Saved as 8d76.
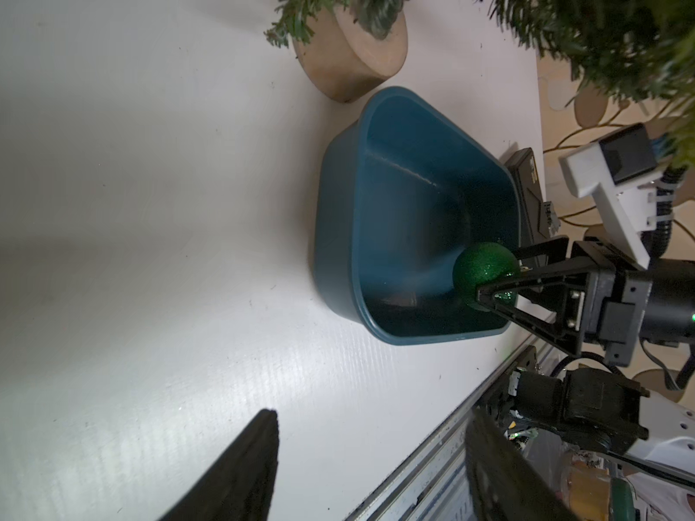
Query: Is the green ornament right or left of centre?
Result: Right.
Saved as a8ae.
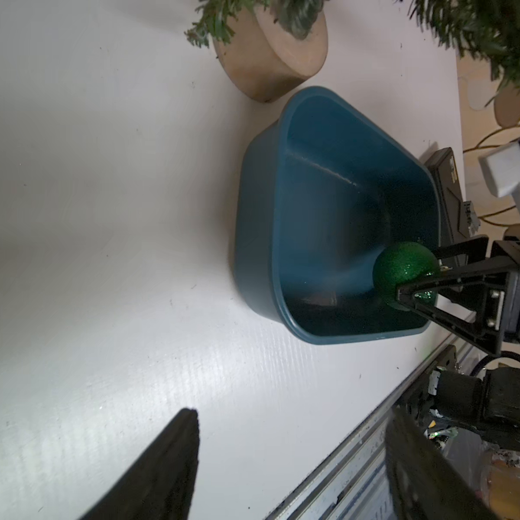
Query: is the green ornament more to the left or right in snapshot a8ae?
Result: Right.
